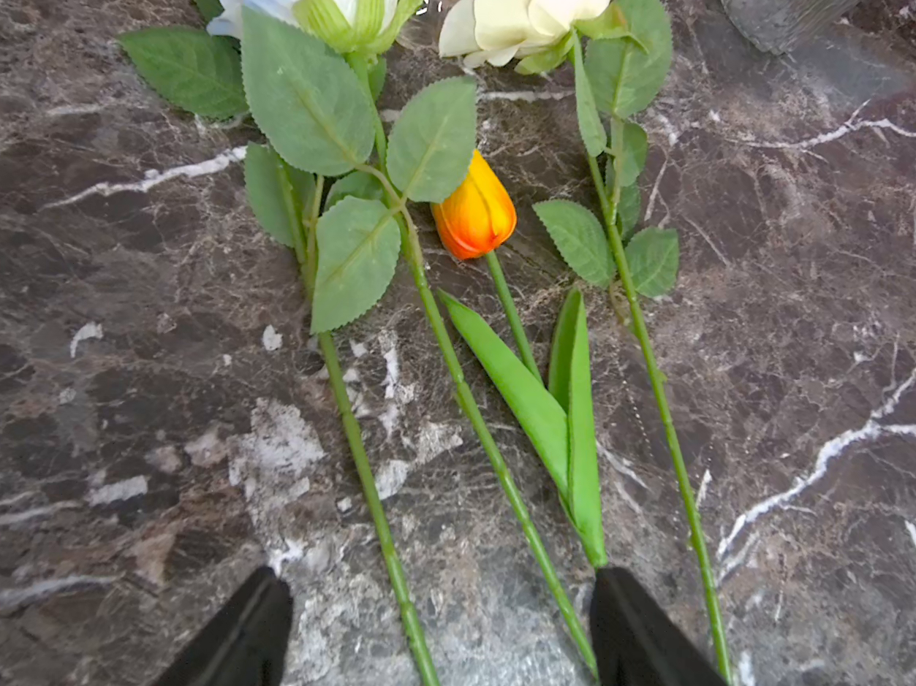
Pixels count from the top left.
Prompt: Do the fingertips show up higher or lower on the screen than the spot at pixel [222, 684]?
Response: Higher

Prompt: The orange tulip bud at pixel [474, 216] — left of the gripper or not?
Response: No

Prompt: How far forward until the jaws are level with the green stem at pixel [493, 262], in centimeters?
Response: About 13.8 cm

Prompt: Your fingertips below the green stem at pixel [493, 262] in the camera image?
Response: Yes

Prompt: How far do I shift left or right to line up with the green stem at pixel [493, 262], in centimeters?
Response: Right: 2.3 cm

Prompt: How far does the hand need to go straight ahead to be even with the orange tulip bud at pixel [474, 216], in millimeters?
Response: About 133 mm

